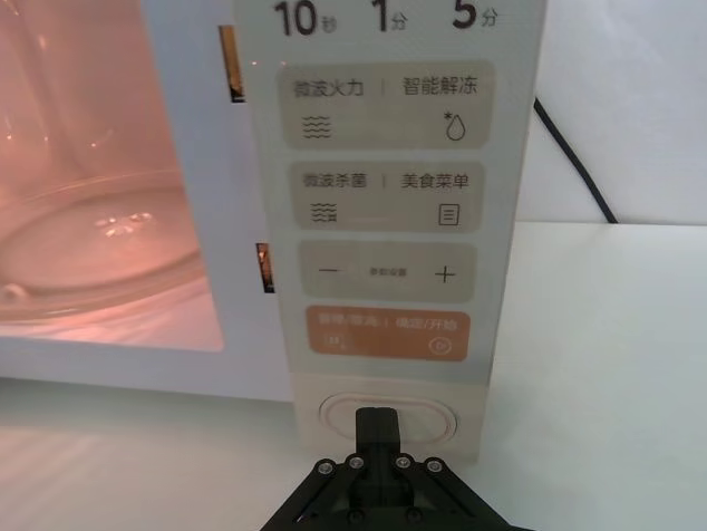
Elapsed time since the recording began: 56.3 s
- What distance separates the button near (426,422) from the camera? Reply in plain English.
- It's about 18.1 cm away.
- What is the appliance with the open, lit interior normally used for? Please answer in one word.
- Heating
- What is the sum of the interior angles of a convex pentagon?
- The interior angles of a convex pentagon sum to 540 degrees.
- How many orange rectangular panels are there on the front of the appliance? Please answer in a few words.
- One orange panel.
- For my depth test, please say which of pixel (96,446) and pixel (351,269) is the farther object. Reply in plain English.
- That's pixel (96,446).
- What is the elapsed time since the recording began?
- The elapsed time since the recording began is 56.3 s.
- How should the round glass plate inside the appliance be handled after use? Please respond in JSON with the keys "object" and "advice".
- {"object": "glass plate", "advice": "Allow it to cool, then lift it out carefully with both hands and avoid knocking it."}
